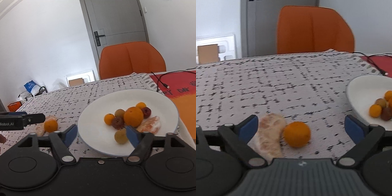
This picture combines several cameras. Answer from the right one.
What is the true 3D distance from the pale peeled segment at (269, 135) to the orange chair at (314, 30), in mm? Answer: 712 millimetres
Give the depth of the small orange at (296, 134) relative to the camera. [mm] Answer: 197 millimetres
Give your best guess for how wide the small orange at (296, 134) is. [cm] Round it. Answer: 4 centimetres
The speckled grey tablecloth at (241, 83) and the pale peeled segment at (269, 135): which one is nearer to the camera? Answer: the pale peeled segment
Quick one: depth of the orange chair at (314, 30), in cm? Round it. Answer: 81 centimetres
